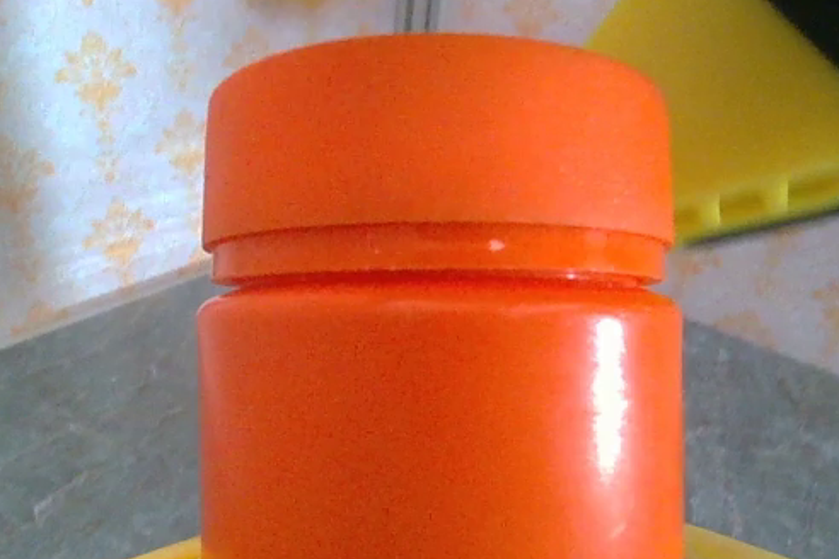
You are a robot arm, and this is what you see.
### In screen terms, is the red-orange cap at [440, 150] up or down from the orange bottle?
up

### Does the width of the red-orange cap at [440, 150] fall short of 30 millimeters? Reply YES or NO.
YES

